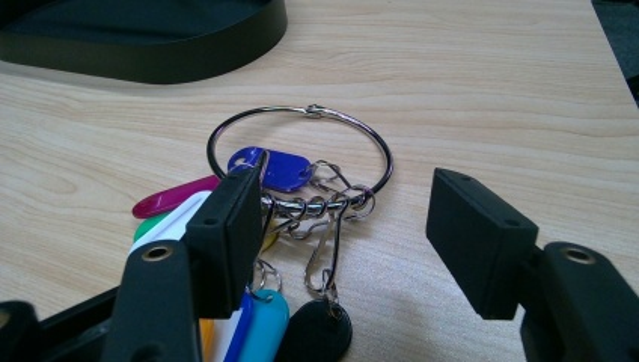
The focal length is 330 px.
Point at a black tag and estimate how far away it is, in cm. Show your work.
Position in the image: (324, 334)
Endpoints: (288, 330), (351, 330)
Apparent size = 351 - 288 = 63 px
True size ≈ 2.2 cm
Distance = focal length × true size / apparent size = 330 × 2.2 / 63 = 11.5 cm
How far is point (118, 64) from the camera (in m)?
0.227
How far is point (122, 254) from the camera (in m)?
0.144
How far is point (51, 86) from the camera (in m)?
0.242
